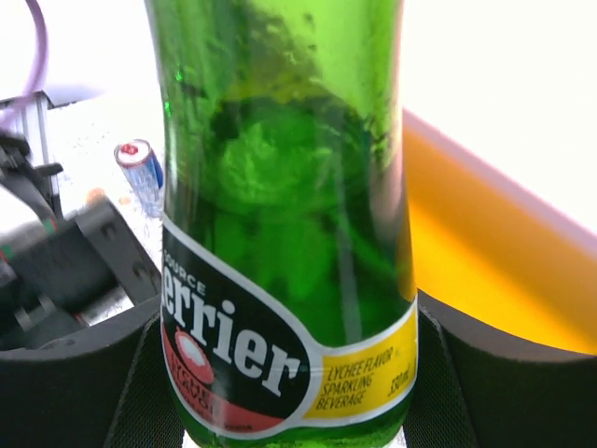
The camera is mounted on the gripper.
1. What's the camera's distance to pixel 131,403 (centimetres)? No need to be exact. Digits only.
8
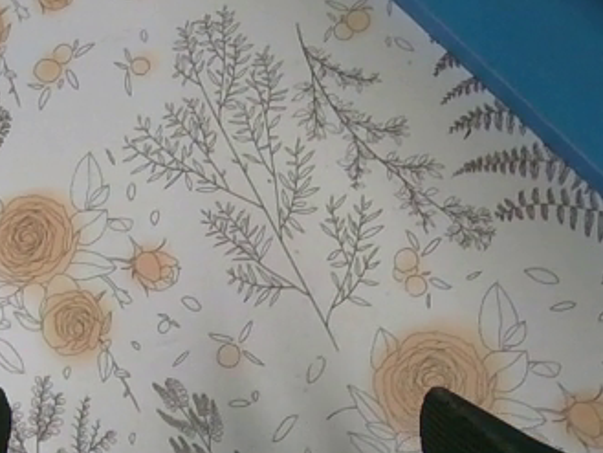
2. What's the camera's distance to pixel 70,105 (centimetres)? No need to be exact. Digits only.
31
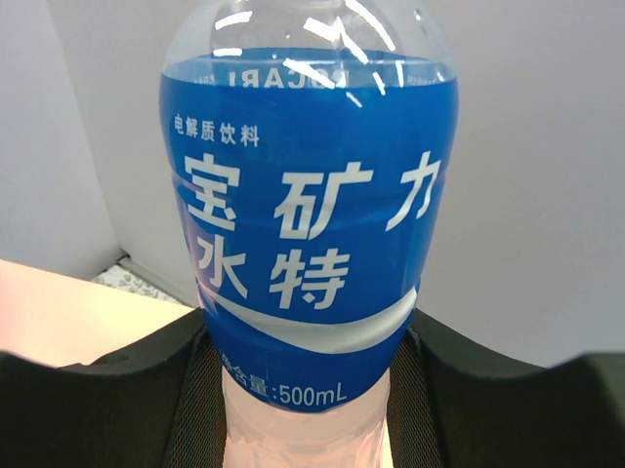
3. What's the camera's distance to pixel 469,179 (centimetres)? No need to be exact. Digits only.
41
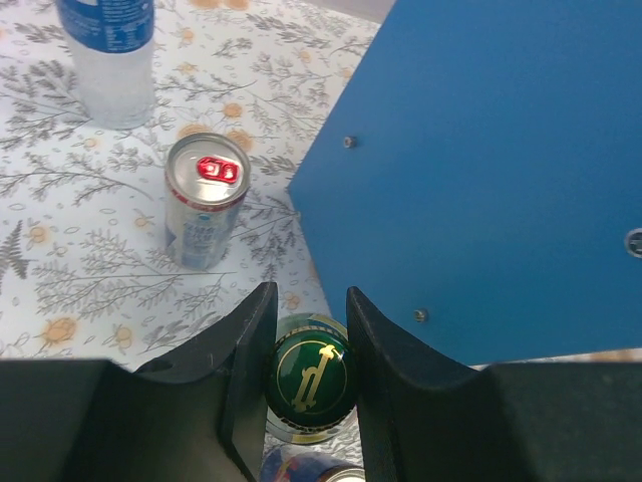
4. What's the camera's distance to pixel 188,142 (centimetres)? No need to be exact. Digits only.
24
